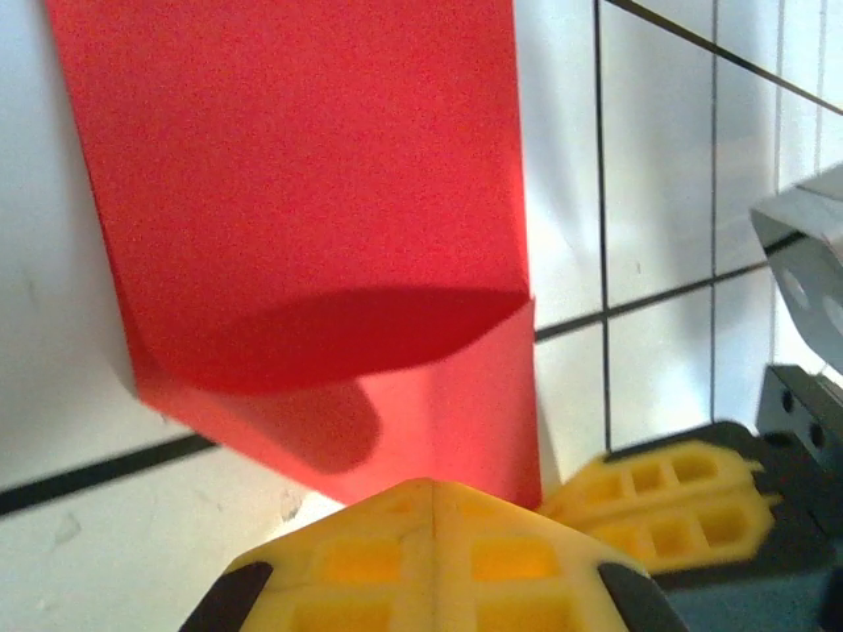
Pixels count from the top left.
remaining stroke from the fingertips to the paper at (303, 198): 2.5 centimetres
the paper side relative to gripper (left/right): left
